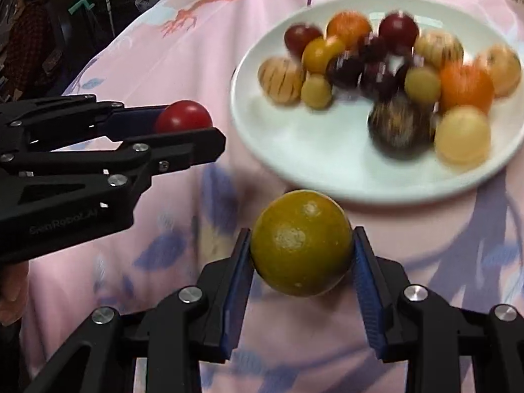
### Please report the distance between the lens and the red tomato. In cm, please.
14.8 cm

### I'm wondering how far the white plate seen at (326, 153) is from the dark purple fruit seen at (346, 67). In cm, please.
6.9 cm

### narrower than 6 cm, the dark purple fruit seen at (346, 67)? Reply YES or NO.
YES

